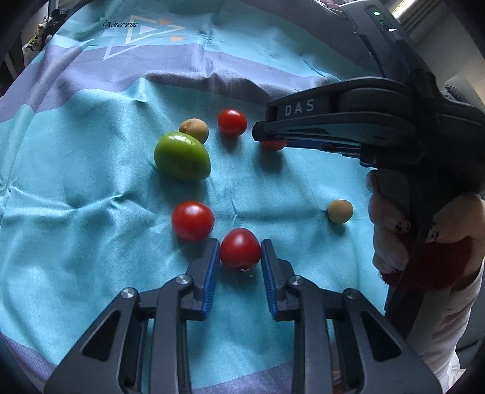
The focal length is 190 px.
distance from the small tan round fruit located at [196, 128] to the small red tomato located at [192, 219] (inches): 3.0
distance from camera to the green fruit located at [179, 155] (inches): 4.7
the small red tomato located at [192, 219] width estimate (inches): 1.1
